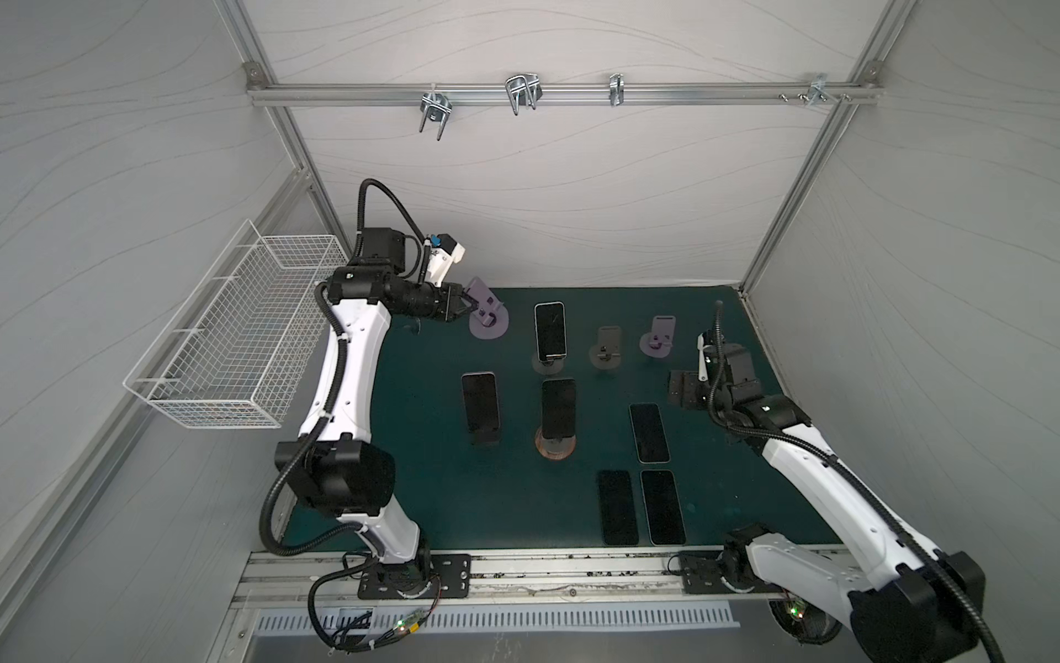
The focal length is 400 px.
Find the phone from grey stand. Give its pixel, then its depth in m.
(661, 495), 0.842 m
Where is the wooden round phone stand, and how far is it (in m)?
(561, 450), 0.908 m
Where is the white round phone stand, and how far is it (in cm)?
(550, 366), 106.5 cm
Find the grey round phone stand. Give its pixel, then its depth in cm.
(605, 354), 104.1 cm
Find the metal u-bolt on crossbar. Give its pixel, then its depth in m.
(523, 88), 0.790 m
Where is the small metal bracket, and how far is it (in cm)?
(617, 95), 80.4 cm
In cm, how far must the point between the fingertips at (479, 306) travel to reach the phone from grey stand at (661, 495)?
54.2
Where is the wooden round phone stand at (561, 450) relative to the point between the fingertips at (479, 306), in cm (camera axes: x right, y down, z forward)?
16.2, 31.7, 14.5
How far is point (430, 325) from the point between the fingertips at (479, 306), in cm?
11.2
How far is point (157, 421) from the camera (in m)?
0.56
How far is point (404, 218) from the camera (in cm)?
70.6
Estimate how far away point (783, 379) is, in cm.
109.6
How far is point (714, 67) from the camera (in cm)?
81.6
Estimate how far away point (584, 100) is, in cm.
81.0
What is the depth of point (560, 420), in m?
0.84
